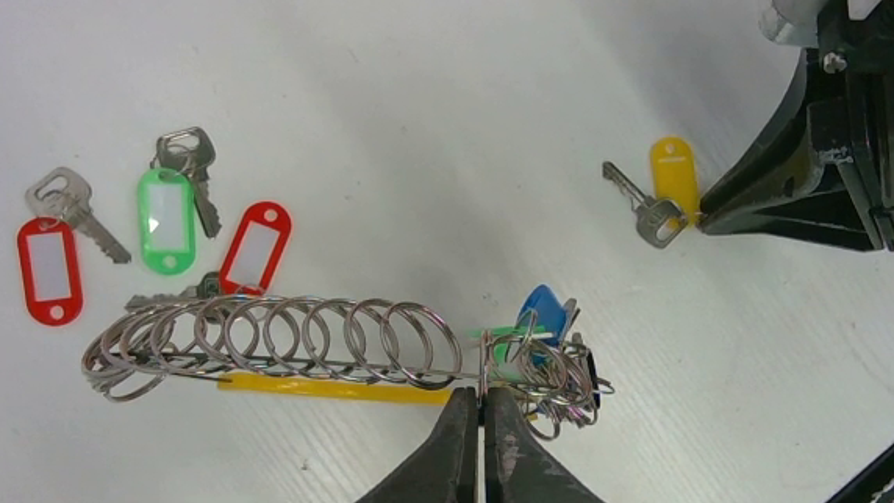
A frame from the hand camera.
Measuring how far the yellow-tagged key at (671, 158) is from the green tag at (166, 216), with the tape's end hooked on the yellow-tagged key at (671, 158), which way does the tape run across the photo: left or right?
left
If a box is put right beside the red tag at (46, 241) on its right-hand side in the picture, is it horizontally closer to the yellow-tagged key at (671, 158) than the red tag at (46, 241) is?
yes
